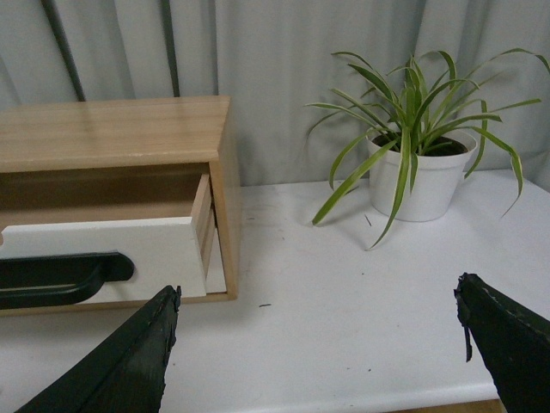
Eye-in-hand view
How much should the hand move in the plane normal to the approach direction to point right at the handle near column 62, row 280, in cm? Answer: left 16.5; down 10.0
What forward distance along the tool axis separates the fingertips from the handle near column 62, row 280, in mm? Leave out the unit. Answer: 114
